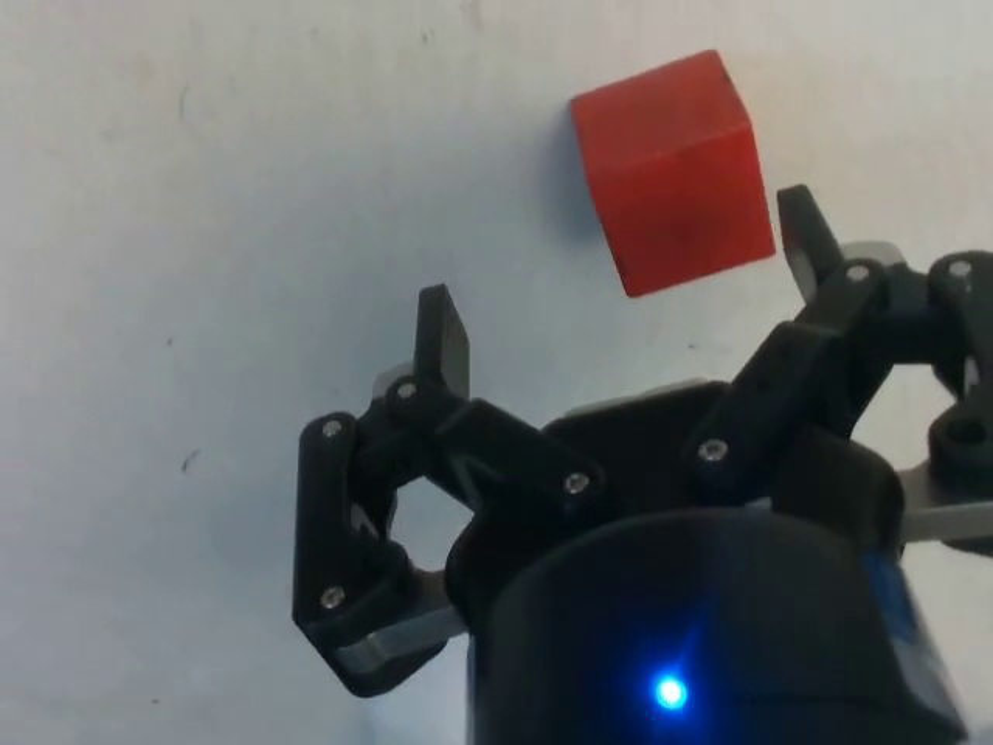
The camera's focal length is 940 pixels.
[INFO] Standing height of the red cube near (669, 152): 2 inches
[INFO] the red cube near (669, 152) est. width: 2 inches
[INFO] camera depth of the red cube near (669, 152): 11 inches
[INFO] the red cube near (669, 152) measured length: 3 inches
